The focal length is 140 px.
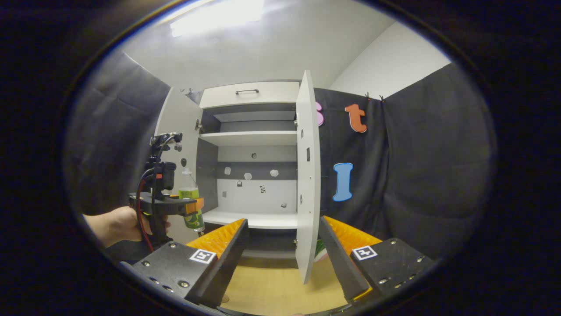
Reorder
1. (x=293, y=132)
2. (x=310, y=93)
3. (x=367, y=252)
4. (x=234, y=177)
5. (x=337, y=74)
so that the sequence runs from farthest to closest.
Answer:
(x=337, y=74) > (x=234, y=177) > (x=293, y=132) > (x=310, y=93) > (x=367, y=252)

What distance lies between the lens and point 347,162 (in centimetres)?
93.9

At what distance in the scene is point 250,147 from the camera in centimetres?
84.0

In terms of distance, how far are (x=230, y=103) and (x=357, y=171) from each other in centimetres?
97.6

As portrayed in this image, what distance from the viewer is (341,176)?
0.932m

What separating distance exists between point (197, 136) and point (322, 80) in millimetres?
2483

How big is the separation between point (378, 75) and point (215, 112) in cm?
171.4

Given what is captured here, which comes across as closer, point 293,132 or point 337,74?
point 293,132

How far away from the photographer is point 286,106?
63.9 cm

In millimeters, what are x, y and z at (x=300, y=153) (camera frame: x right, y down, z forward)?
(73, -32, 527)

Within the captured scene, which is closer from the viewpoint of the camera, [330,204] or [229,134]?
[229,134]

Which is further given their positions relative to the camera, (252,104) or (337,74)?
(337,74)

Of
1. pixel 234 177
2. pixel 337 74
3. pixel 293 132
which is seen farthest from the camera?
pixel 337 74

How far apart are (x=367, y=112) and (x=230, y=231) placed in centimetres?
130.1

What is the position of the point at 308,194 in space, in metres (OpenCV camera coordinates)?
(0.076, 0.102, 0.371)

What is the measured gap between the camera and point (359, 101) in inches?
39.26

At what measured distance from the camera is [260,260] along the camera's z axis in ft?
1.918

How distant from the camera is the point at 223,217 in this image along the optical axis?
2.051 ft

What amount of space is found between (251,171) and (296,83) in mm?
621

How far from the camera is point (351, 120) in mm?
966

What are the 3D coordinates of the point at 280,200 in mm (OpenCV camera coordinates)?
(-3, 270, 827)

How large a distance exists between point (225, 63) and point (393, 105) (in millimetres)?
2324

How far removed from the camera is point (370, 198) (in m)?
0.922
